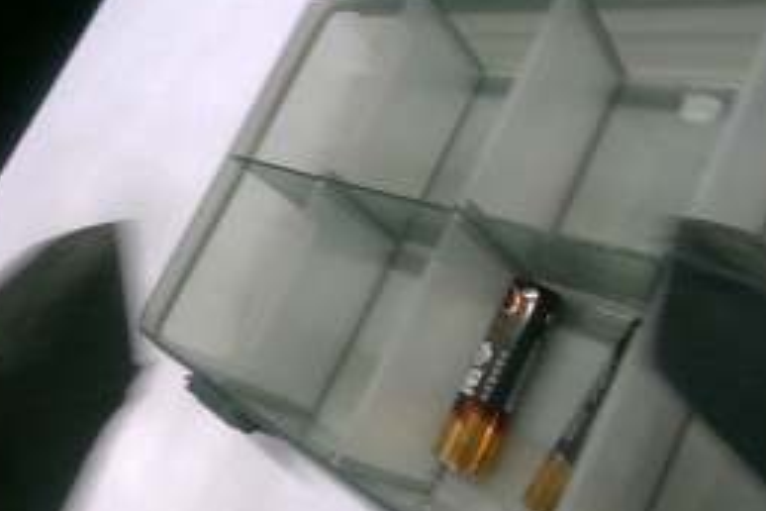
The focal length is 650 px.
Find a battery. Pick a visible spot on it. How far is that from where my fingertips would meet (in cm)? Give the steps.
Where the fingertips would meet: at (397, 307), depth ~ 11.2 cm
Battery: at (467, 444), depth ~ 14.9 cm
Forward = object depth - fingertip depth = 14.9 - 11.2 = 3.7 cm
Right of the fingertips ~ 1.9 cm
Down from the fingertips ~ 3.4 cm
Total distance = sqrt(forward**2 + right**2 + down**2) = sqrt(3.7**2 + 1.9**2 + 3.4**2) = 5.4 cm
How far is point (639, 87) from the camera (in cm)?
17.7
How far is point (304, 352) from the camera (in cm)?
19.2
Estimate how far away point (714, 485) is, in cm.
13.2
